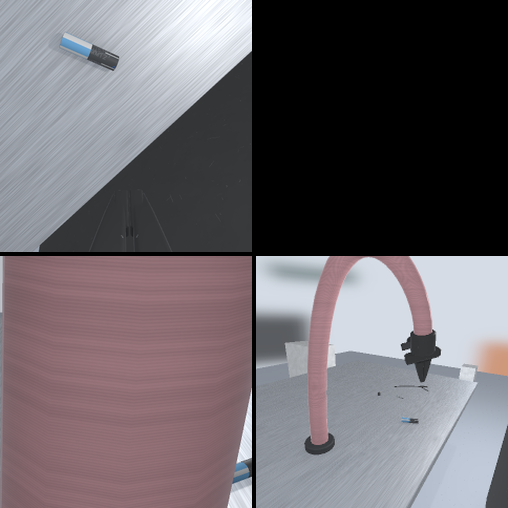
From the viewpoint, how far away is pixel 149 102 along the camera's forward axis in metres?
0.307

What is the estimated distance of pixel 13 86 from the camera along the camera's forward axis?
26.6cm

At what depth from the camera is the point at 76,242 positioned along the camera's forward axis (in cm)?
67.1

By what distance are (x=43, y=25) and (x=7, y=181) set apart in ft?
0.655

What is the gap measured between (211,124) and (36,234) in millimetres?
482

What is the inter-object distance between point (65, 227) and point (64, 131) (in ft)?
1.926

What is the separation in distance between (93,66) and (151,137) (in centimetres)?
12.5

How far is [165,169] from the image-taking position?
2.030 feet

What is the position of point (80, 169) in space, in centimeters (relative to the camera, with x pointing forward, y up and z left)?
(31.9, -6.0, 6.3)

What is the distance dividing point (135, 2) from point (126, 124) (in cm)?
14.7

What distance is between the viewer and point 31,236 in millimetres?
340

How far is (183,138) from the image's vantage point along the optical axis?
658mm

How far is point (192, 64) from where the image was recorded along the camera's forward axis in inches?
11.88

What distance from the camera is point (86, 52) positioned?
25.3cm

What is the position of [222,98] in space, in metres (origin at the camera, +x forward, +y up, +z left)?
(0.660, 0.080, -0.278)

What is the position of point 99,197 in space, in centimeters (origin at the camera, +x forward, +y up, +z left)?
(75.0, -23.3, 8.6)

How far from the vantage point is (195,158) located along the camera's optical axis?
56.8 cm
